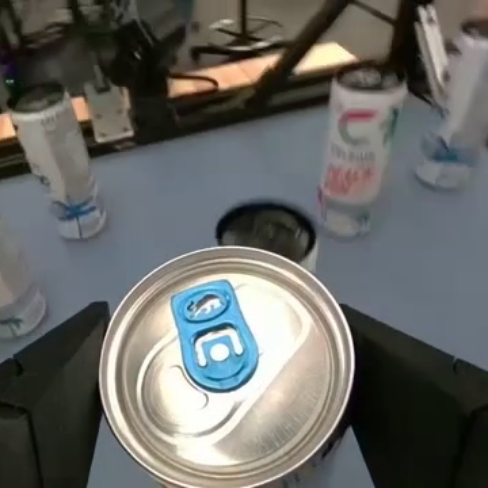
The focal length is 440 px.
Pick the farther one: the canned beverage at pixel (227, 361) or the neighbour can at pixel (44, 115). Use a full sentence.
Of the two, the canned beverage at pixel (227, 361) and the neighbour can at pixel (44, 115), the farther is the neighbour can.
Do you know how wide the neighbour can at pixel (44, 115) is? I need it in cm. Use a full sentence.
Side to side, the width of the neighbour can at pixel (44, 115) is about 5.7 centimeters.
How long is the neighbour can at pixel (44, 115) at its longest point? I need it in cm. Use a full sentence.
The true length of the neighbour can at pixel (44, 115), not its pixel size, is 16.0 centimeters.
